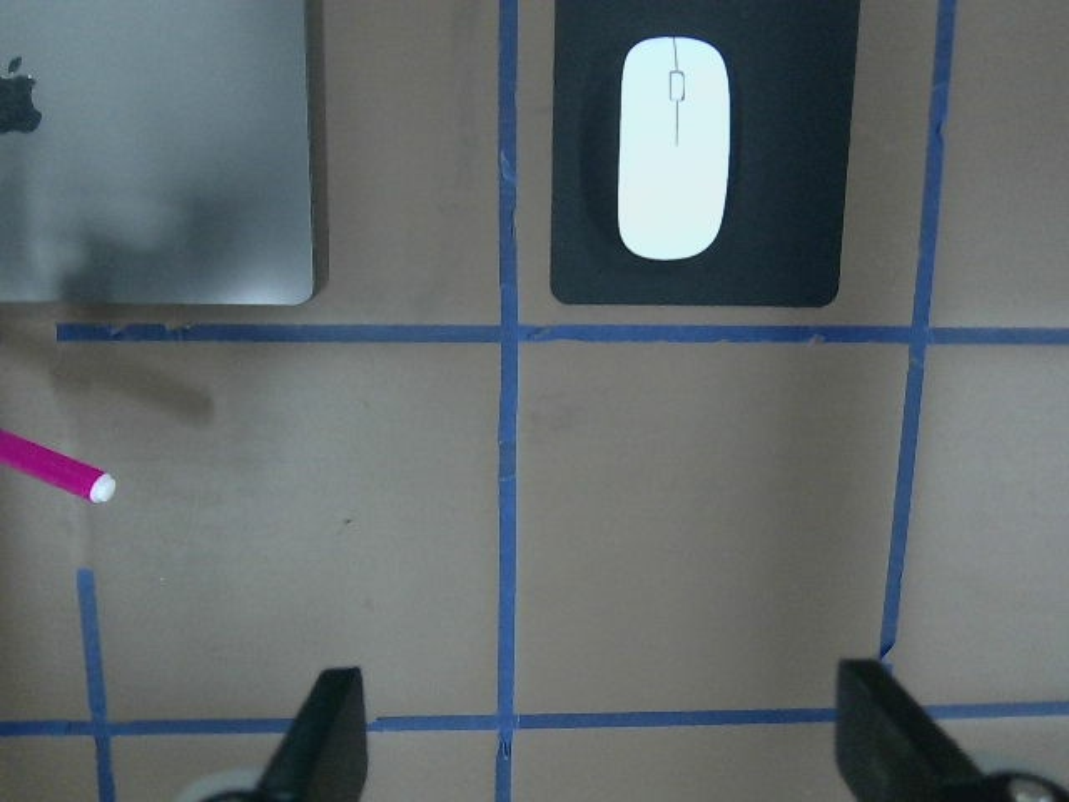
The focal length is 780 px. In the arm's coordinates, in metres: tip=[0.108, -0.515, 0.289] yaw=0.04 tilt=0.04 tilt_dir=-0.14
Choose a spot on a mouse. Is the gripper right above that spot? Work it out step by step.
Mouse: pixel (673, 82)
Spot straight below the gripper: (537, 441)
Gap right in the picture ≈ 0.074 m
Gap up in the picture ≈ 0.190 m
Picture right, in the arm's axes = (cos(yaw), sin(yaw)) = (cos(0.04), sin(0.04)) = (0.999, 0.040)
Picture up, in the arm's axes = (-sin(yaw), cos(yaw)) = (-0.040, 0.999)
Move = gap right × picture right + gap up × picture up = 0.074 × (0.999, 0.040) + 0.190 × (-0.040, 0.999) = (0.066, 0.193) m
New position = tip + move = (0.108, -0.515) + (0.066, 0.193) = (0.174, -0.322) m
Length of the move = √(0.066² + 0.193²) = 0.204 m
Lined up (within 0.02 m)? 0.204 ≥ 0.02, so no
